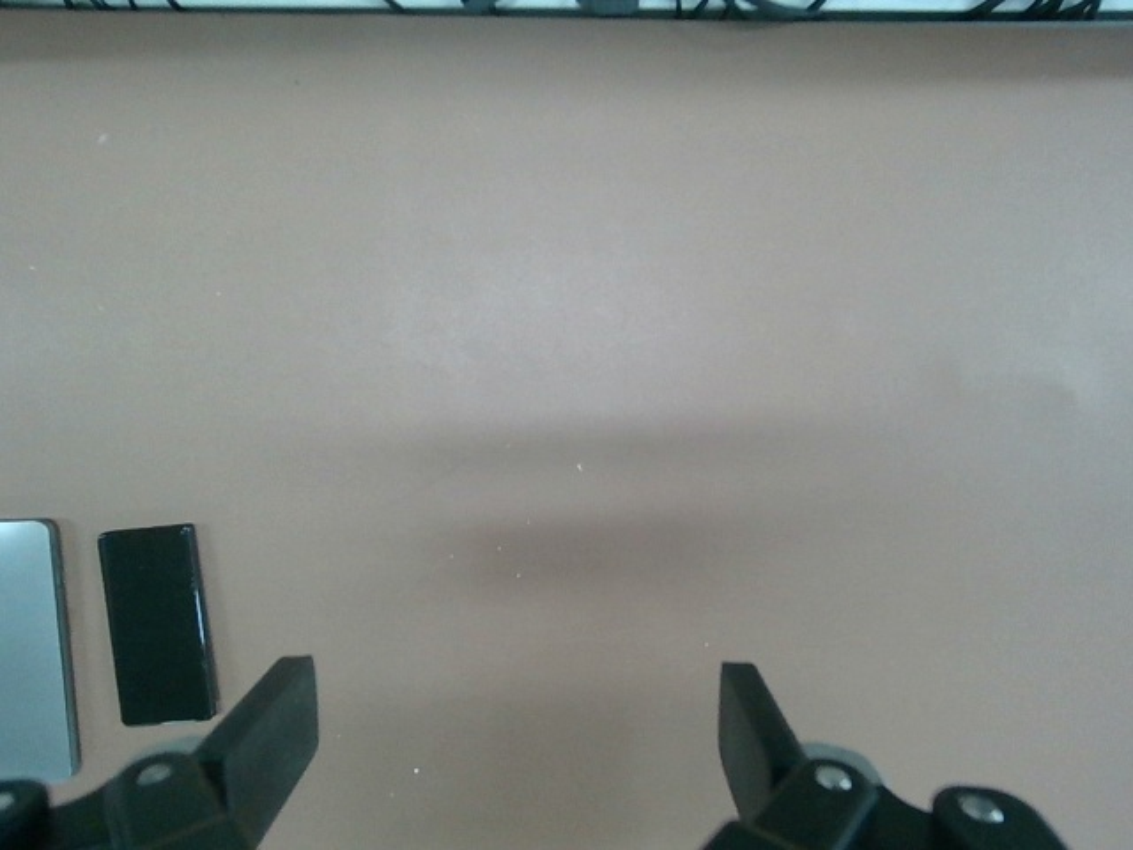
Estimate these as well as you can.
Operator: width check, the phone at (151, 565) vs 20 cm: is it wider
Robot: no
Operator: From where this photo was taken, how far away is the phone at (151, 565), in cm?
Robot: around 53.3 cm
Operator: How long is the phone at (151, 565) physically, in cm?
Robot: around 15.8 cm
